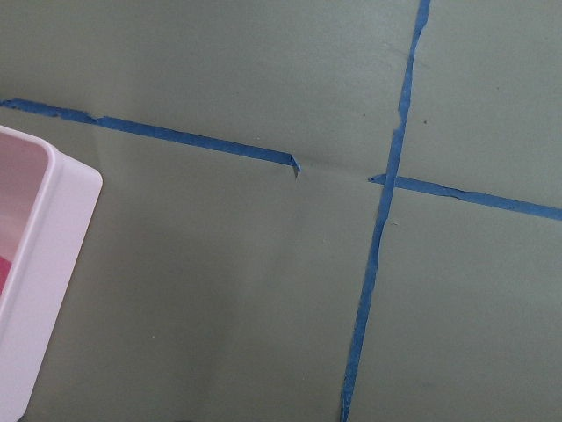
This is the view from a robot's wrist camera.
For this image, determine the depth of the surface at (531,38). Tell me briefly.
=> 369 mm from the camera.
How far does the camera sit from the surface at (218,383)? Tell me briefly.
=> Its depth is about 354 mm.
How far would I have to move to get from the surface at (218,383) to the surface at (176,389) in a straight line? Tell me briefly.
=> Roughly 36 mm in a straight line.
